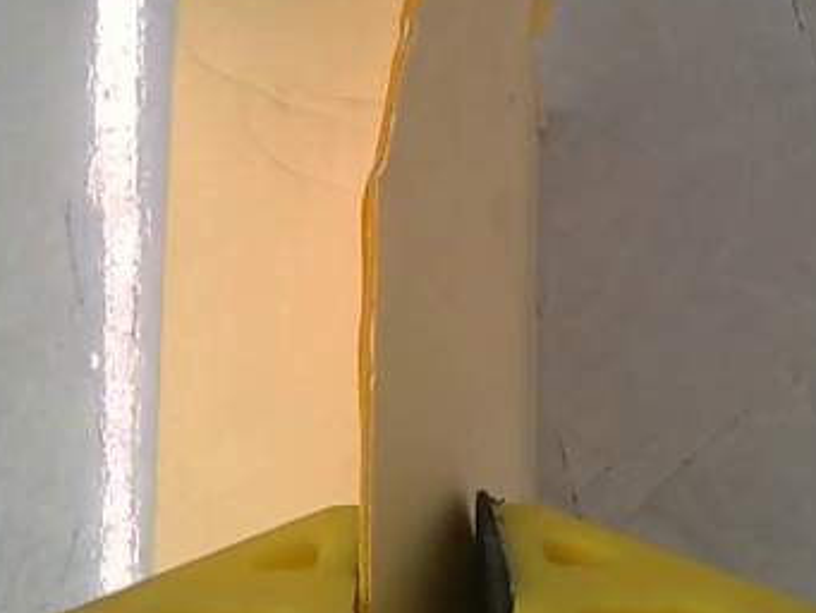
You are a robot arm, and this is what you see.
1. Is the closest approach of the TCP's axis to the yellow-orange thin-card paper box at (297, 104) within 2.2 cm?
no
2. How far forward until the jaws are level with the yellow-orange thin-card paper box at (297, 104)? I need it in cm.
about 4.1 cm
